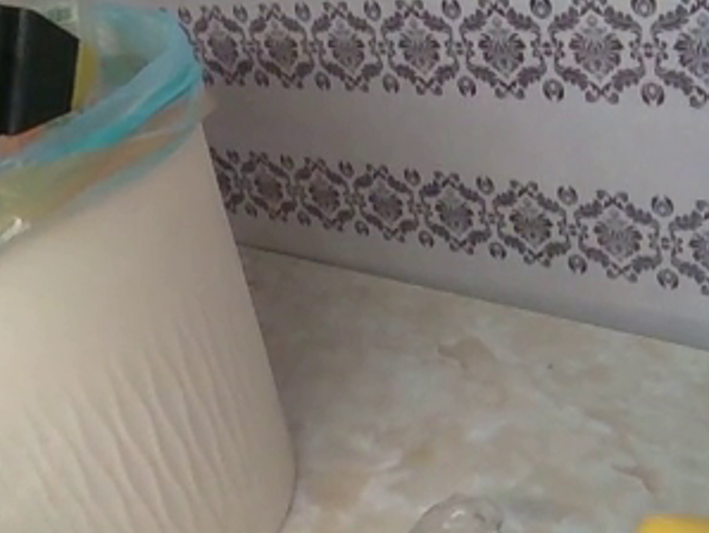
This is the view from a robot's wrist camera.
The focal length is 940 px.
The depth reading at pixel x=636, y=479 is 56.8 centimetres.
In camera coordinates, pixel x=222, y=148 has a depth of 80.8 centimetres.
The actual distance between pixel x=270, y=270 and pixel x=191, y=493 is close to 34.4 centimetres.
